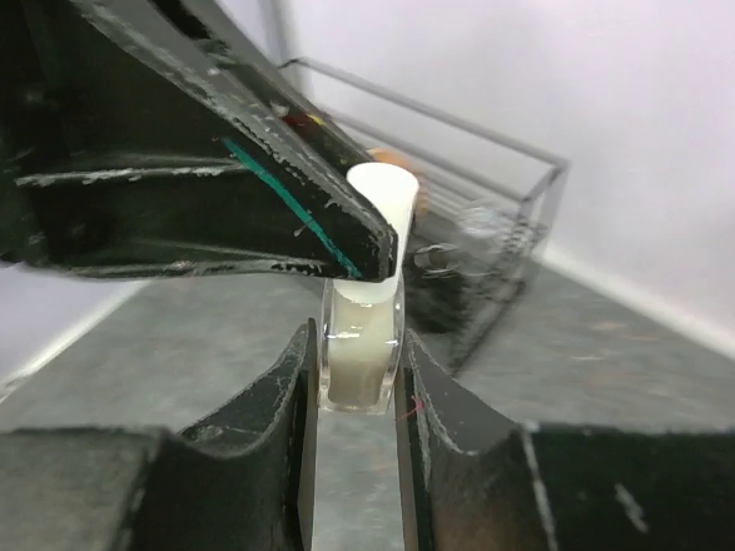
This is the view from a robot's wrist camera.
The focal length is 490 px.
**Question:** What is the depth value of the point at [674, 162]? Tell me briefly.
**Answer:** It's roughly 570 millimetres from the lens.

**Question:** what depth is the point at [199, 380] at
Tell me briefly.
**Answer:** About 677 millimetres.

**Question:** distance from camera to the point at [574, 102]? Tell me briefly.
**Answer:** Roughly 599 millimetres from the viewpoint.

